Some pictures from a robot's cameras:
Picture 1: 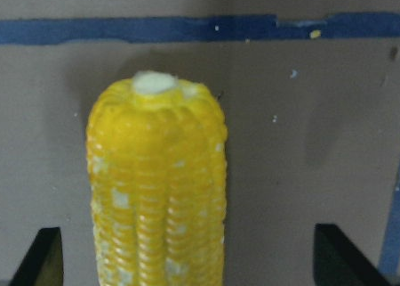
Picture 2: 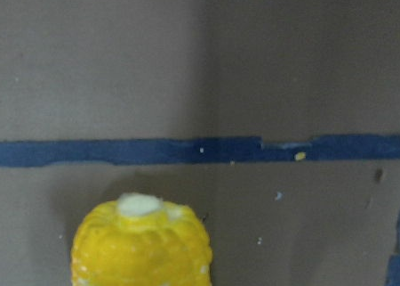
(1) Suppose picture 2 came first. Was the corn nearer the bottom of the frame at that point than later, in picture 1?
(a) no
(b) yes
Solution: (b)
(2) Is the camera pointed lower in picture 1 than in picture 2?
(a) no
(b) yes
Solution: (b)
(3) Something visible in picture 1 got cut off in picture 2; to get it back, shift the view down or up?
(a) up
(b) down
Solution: (b)
